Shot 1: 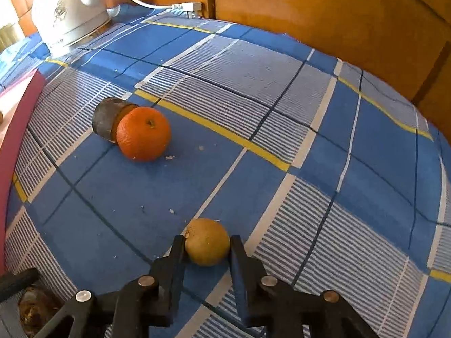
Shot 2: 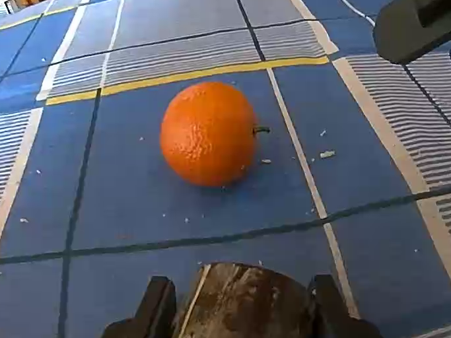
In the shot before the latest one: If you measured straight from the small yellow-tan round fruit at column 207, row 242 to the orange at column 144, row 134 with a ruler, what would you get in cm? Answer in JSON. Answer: {"value_cm": 8.0}
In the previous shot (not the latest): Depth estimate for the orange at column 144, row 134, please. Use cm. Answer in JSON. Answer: {"value_cm": 12.9}
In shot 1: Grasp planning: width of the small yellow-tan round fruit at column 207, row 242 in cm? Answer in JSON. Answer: {"value_cm": 2.3}
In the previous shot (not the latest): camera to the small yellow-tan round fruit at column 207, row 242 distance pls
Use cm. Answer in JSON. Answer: {"value_cm": 10.2}
